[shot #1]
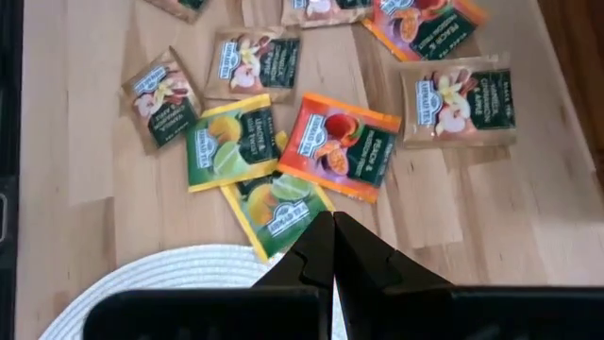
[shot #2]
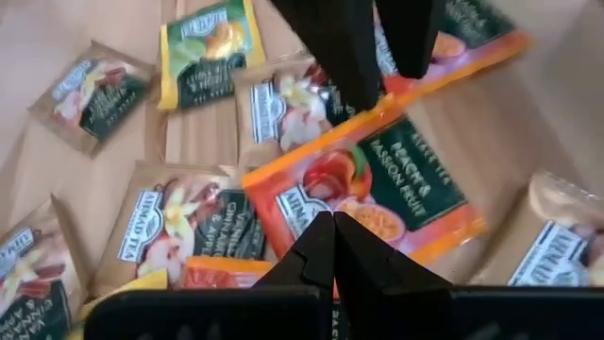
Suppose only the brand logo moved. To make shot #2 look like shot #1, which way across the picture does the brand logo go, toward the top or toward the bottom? toward the top
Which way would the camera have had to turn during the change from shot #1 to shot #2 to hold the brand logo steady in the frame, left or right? left
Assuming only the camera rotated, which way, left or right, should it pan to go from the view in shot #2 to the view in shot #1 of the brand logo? left
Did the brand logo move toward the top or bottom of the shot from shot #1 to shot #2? bottom
